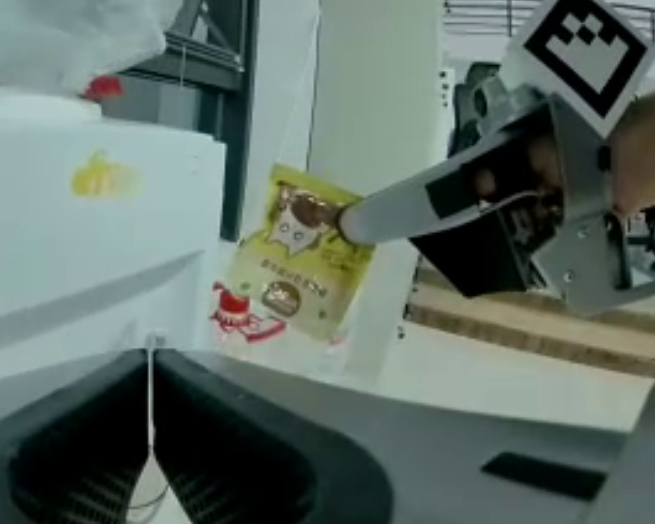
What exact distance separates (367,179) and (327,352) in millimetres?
620

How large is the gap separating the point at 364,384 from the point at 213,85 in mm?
1333

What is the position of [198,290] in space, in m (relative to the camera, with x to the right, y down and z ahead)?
(-0.125, 0.032, 0.369)

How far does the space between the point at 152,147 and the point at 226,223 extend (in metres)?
1.417

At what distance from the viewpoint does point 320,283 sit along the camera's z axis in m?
0.257

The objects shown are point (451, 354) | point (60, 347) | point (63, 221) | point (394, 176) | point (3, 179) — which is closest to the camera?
point (3, 179)

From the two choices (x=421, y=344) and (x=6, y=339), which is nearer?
(x=6, y=339)

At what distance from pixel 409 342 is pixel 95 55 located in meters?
2.036

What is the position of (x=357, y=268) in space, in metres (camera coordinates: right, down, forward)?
(0.019, 0.004, 0.259)

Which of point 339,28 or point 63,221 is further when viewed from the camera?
point 339,28

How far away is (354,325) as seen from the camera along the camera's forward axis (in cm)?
157.1

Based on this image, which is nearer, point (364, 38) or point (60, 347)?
point (60, 347)

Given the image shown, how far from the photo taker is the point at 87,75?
0.218 m

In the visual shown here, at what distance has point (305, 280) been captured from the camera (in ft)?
0.838

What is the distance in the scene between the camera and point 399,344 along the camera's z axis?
79.68 inches

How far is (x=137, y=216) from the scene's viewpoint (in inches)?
9.56

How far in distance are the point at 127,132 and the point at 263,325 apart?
61.3cm

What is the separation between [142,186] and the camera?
237 mm

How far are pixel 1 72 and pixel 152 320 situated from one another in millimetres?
275

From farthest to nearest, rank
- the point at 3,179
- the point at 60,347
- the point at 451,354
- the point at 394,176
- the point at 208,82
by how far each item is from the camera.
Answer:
the point at 451,354
the point at 394,176
the point at 208,82
the point at 60,347
the point at 3,179

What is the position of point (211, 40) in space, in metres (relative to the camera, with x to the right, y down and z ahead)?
(-0.415, -0.912, 1.325)

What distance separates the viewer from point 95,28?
18.4cm

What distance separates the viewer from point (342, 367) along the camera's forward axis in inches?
63.15
